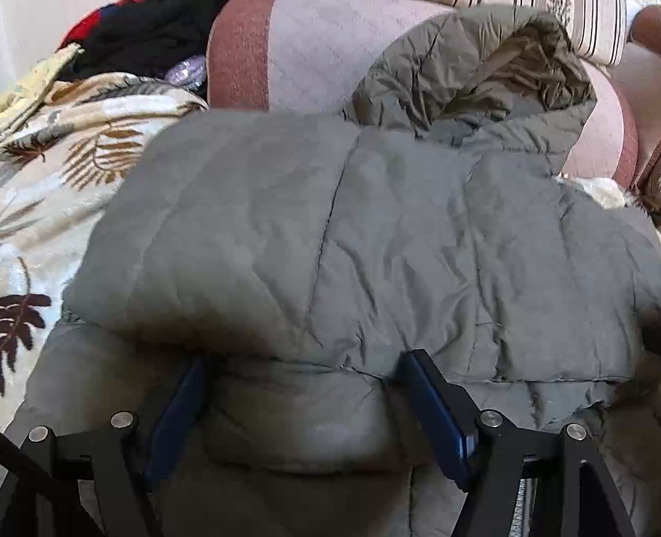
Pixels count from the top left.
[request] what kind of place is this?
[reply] looks like a bed or sofa indoors
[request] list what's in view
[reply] A grey puffer jacket, a pink cushion, a striped cushion, leaf-print fabric, a pile of dark and red cloth, and two black and blue grippers.
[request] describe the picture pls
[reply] Two grippers reach toward a partly folded grey hooded puffer jacket, with cushions and patterned fabric behind it.
[request] I need the actual distance from pixel <233, 64> to pixel <476, 439>, not the on-screen one. Measure in mm. Tell me briefly.
[reply] The distance from pixel <233, 64> to pixel <476, 439> is 470 millimetres.
[request] Judging from the image, how far is the pink bolster at <299, 58> from the grey hooded puffer jacket at <362, 243>? Measure in mm. Use a full sentence.
[reply] The distance of the pink bolster at <299, 58> from the grey hooded puffer jacket at <362, 243> is about 346 millimetres.
[request] Give me the depth of pixel <313, 95>. Measure in mm. Tell me briefly.
[reply] From the lens, pixel <313, 95> is about 372 millimetres away.
